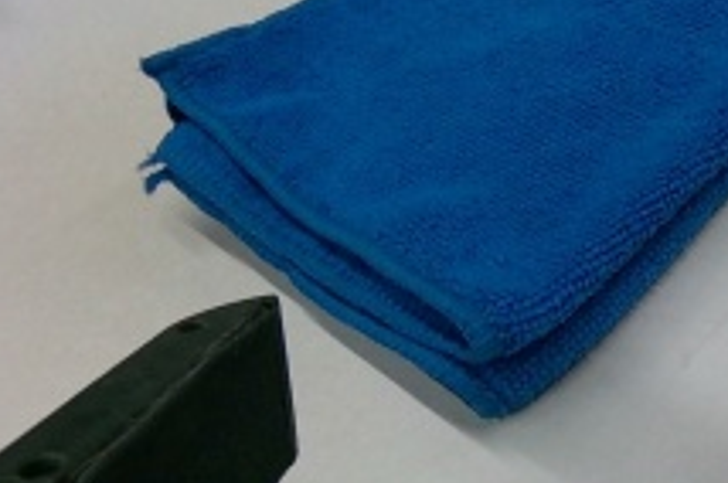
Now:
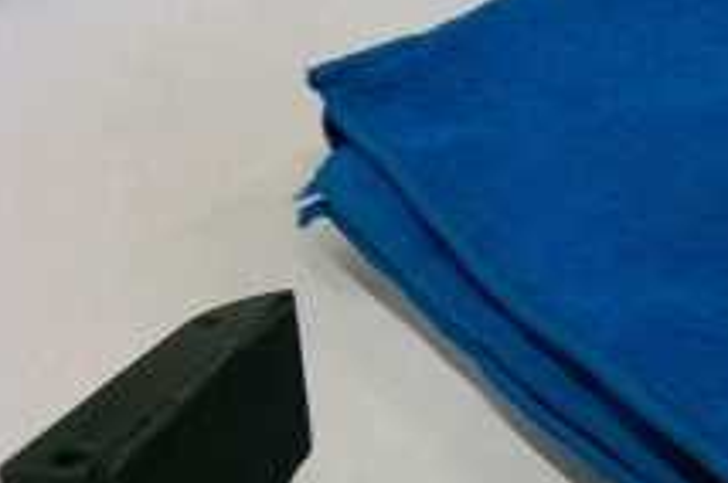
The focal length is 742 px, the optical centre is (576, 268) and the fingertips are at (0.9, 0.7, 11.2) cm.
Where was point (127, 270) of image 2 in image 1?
[18, 261]
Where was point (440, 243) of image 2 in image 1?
[257, 185]
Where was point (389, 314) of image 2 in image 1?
[231, 258]
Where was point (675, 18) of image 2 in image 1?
out of view
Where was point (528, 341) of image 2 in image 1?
[325, 248]
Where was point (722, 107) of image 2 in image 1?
[503, 46]
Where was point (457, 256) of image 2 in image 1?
[270, 193]
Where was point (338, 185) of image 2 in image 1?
[173, 151]
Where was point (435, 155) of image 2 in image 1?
[256, 117]
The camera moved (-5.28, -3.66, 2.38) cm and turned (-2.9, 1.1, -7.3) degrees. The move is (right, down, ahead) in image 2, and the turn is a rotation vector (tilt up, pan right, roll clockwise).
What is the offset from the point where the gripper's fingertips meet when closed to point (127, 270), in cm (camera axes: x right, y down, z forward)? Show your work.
Same point in image 1: (18, 261)
Lens distortion: small
With the camera's turn undone = (18, 261) rotated by (2.9, -1.1, 7.3) degrees = (1, 150)
Disparity in x = 1 - 127 = -126 px
Pixels from centre = 1 - 576 = -575 px
Depth = (focal length * move right - pixels from centre * move ahead) / disparity = (742 * (-5.28) - (-575) * 2.38) / (-126) = (-3917.76 - (-1368.5)) / (-126) = -2549.26 / (-126) = 20.2 cm
Right of the camera = (x - centre x) * depth / focal length = (127 - 576) * 20.2 / 742 = -12.2 cm
Down from the camera = (y - centre y) * depth / focal length = (270 - 268) * 20.2 / 742 = 0.1 cm
From the fingertips = (right, down, depth) - fingertips = (-12.2, 0.1, 20.2) - (0.9, 0.7, 11.2) = (-13.1, -0.6, 9.0) cm
Is that point where the fingertips would close? no
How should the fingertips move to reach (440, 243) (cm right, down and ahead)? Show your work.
Same point in image 1: (257, 185)
Lens distortion: small
With the camera's turn undone = (257, 185) rotated by (2.9, -1.1, 7.3) degrees = (253, 104)
Disparity in x = 253 - 440 = -187 px
Pixels from centre = 253 - 576 = -323 px
Depth = (focal length * move right - pixels from centre * move ahead) / disparity = (742 * (-5.28) - (-323) * 2.38) / (-187) = (-3917.76 - (-768.74)) / (-187) = -3149.02 / (-187) = 16.8 cm
Right of the camera = (x - centre x) * depth / focal length = (440 - 576) * 16.8 / 742 = -3.1 cm
Down from the camera = (y - centre y) * depth / focal length = (243 - 268) * 16.8 / 742 = -0.6 cm
From the fingertips = (right, down, depth) - fingertips = (-3.1, -0.6, 16.8) - (0.9, 0.7, 11.2) = (-4.0, -1.3, 5.6) cm
Is that point where the fingertips would close? no
